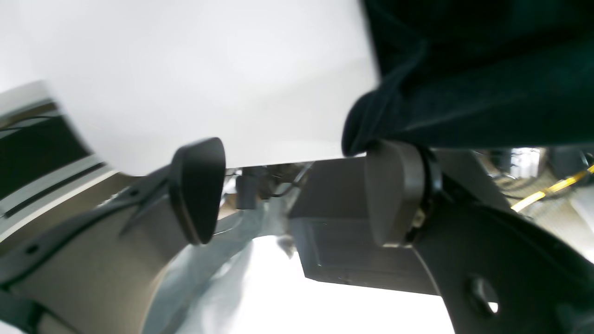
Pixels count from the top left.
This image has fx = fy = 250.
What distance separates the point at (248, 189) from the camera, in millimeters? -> 667 mm
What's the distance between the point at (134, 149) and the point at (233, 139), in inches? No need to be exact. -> 5 in
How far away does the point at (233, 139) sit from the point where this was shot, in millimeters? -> 213 mm
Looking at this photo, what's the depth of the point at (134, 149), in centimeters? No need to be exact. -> 25 cm
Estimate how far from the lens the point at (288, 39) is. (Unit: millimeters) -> 160 mm
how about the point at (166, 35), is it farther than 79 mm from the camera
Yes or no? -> Yes
